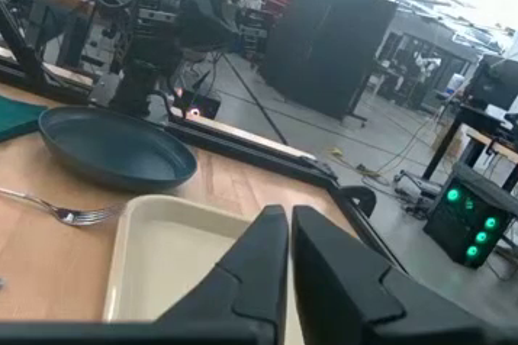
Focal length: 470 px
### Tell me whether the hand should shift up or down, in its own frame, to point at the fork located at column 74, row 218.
Go down.

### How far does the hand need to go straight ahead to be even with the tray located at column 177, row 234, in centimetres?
I'd say 33.6 cm.

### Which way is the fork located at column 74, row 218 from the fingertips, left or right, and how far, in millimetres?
Looks like 169 mm to the left.

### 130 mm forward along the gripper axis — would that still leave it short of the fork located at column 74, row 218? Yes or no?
Yes.

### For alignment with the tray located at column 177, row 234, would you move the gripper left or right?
Hmm, left.

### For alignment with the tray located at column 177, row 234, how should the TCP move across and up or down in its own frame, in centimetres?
Move 7.9 cm to the left and 19.0 cm down.

